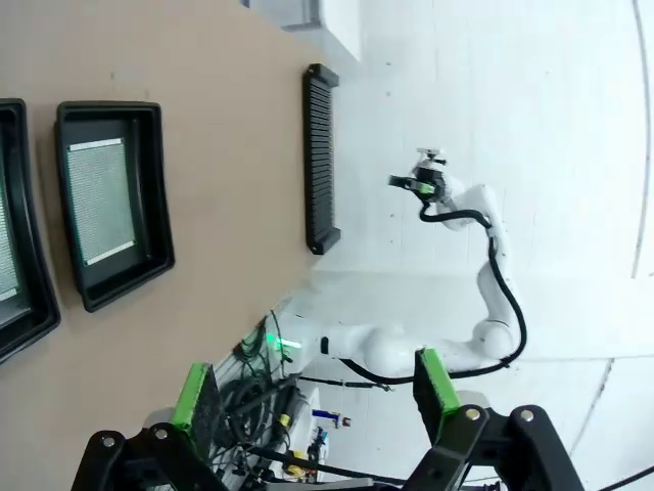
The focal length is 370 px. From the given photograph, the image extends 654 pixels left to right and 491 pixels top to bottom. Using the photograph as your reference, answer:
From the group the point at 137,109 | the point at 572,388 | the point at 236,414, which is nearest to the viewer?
the point at 137,109

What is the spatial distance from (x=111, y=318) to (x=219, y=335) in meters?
0.23

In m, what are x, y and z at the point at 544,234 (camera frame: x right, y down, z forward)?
(1.242, -0.089, 1.858)

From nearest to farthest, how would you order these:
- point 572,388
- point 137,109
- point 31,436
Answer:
point 31,436, point 137,109, point 572,388

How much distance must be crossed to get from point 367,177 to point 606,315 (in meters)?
1.72

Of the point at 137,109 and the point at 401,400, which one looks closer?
the point at 137,109

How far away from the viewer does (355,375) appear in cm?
233.3

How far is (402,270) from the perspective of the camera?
83.77 inches

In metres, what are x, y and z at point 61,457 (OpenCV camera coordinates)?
(-0.262, 0.206, 0.257)

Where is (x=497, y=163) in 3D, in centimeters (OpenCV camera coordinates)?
(94.3, -48.0, 185.6)

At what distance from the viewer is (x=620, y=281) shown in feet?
5.66

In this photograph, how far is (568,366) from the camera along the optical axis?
1.97m

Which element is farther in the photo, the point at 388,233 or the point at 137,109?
the point at 388,233

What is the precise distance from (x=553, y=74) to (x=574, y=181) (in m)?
0.63

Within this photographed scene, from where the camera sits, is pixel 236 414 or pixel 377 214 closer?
pixel 236 414

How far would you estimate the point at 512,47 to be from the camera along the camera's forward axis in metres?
1.68

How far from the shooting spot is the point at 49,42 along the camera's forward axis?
0.23 metres

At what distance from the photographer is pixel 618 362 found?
1.85m

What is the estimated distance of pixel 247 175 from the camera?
625 millimetres

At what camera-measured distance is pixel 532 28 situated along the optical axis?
1609 millimetres

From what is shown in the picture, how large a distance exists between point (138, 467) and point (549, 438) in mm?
116

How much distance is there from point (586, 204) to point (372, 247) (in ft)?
4.30

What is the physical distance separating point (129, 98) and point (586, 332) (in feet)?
8.05
